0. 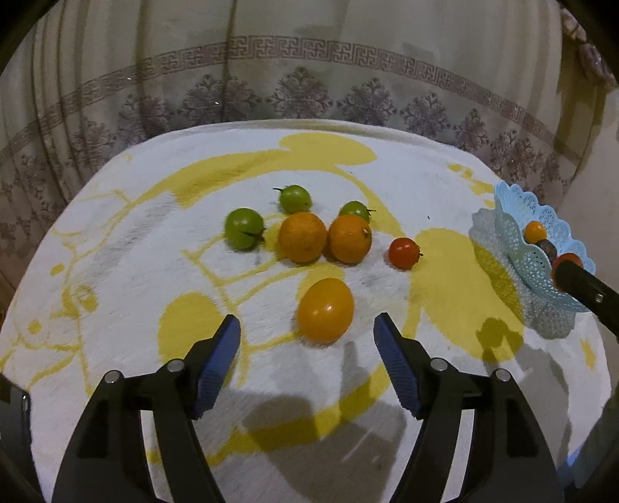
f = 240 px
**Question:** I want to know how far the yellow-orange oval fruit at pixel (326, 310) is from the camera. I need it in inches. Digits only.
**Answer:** 5.3

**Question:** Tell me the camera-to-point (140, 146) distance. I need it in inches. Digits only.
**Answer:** 12.9

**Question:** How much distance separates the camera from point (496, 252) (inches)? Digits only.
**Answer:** 8.5

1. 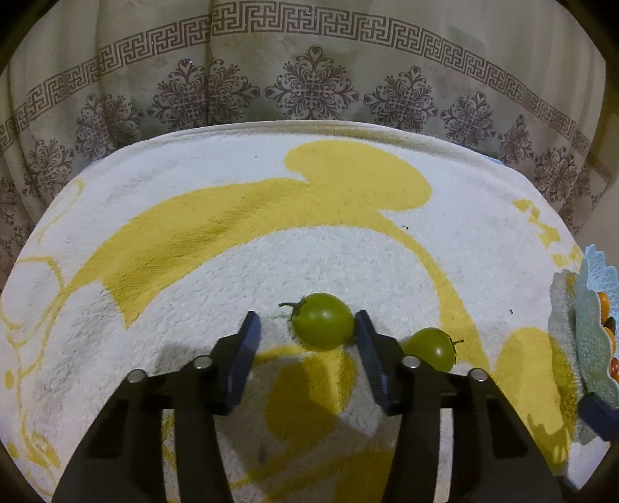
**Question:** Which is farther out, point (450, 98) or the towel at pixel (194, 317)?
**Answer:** point (450, 98)

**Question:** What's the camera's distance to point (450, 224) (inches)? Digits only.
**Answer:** 7.3

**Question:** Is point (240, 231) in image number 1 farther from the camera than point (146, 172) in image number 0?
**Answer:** no

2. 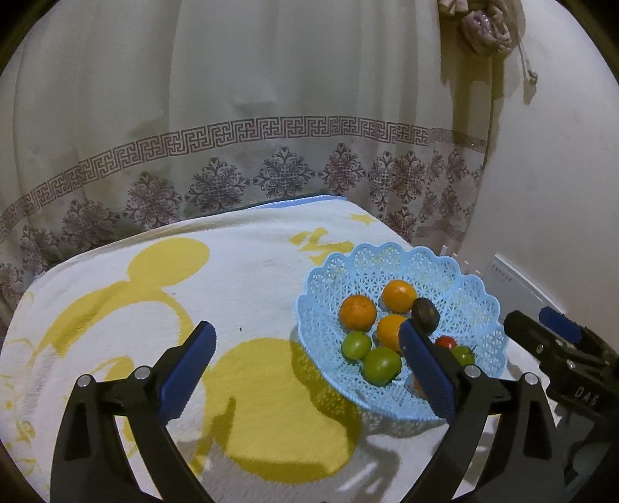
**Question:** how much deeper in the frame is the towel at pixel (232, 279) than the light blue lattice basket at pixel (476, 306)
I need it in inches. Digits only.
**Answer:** 3.7

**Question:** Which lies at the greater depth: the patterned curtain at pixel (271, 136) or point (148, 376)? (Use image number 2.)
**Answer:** patterned curtain at pixel (271, 136)

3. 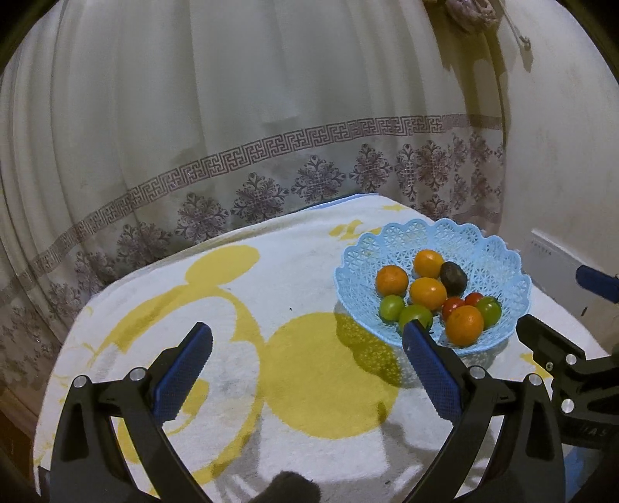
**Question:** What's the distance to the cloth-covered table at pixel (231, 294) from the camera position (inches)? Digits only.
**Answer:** 13.5

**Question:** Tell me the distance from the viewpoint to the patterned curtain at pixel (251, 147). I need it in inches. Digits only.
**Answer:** 19.3

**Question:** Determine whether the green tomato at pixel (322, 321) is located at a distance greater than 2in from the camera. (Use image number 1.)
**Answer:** yes

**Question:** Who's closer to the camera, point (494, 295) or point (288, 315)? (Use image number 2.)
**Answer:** point (288, 315)

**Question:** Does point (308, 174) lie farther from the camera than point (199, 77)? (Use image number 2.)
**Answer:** yes

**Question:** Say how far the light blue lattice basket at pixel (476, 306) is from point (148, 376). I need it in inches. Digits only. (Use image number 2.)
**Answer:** 11.6

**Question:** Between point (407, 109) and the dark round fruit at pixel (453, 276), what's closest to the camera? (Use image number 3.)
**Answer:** dark round fruit at pixel (453, 276)

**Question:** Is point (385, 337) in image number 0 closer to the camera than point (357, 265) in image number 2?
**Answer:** yes

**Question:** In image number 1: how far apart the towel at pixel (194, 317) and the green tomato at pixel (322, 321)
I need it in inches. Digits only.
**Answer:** 2.8

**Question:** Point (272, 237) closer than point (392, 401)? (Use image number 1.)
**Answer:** no

